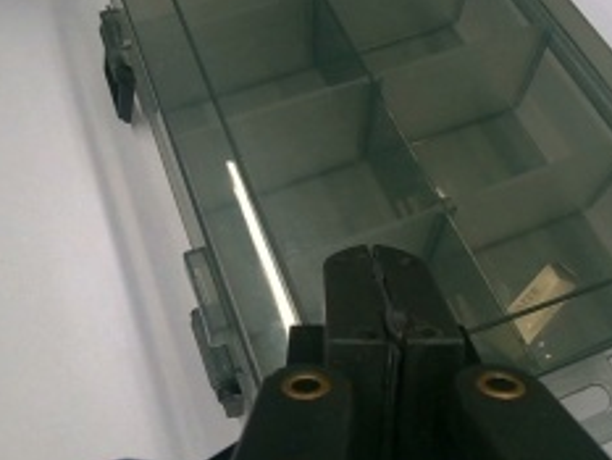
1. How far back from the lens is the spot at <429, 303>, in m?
approx. 0.086 m
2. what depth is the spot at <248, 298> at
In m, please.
approx. 0.139 m
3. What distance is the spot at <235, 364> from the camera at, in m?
approx. 0.135 m
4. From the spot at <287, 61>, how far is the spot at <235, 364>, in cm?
approx. 13.0 cm
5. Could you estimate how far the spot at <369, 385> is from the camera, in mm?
approx. 78 mm
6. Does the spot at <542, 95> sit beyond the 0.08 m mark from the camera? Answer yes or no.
yes
